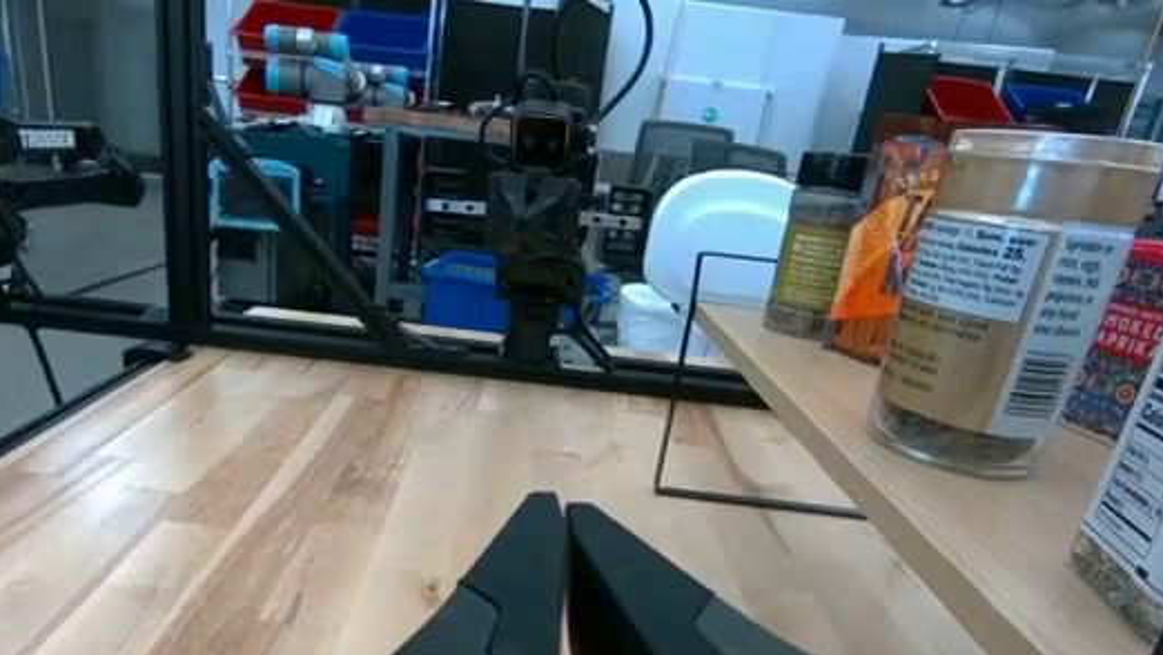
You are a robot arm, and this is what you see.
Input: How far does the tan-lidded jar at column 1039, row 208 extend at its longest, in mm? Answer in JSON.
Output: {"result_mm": 109}
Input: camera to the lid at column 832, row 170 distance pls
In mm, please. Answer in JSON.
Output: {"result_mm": 408}
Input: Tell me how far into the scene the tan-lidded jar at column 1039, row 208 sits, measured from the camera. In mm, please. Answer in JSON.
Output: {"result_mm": 219}
